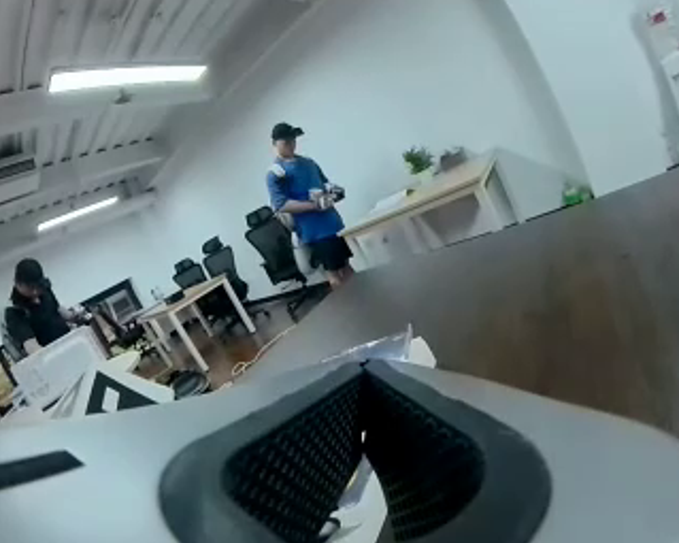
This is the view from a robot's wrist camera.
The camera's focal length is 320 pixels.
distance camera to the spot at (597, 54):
1.3 metres.
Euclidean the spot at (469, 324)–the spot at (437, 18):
2.5 metres.
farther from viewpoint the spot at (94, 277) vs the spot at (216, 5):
The spot at (94, 277).
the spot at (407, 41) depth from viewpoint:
2.1 metres.
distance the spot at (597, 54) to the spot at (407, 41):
1.4 metres.
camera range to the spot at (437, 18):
1.9 metres.
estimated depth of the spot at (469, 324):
0.5 metres.
